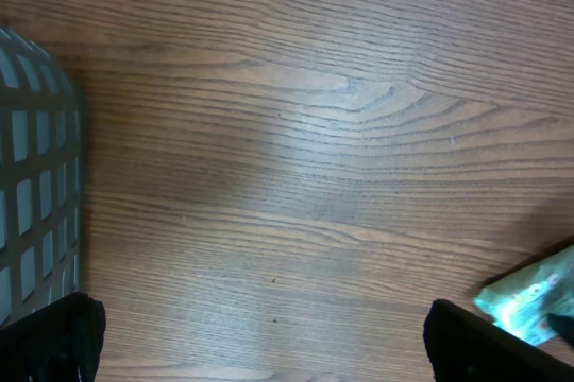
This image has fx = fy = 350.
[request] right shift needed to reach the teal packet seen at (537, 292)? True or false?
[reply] true
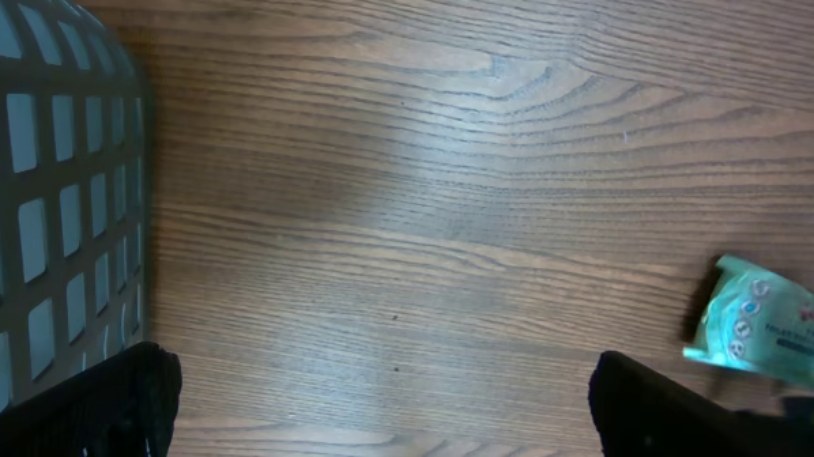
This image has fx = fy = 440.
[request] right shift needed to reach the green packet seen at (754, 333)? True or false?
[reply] true
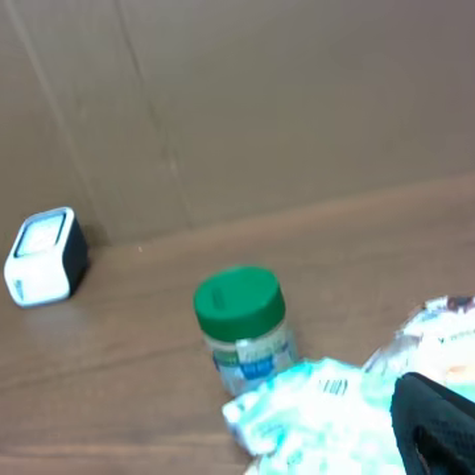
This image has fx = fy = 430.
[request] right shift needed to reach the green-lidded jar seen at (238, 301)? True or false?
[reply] true
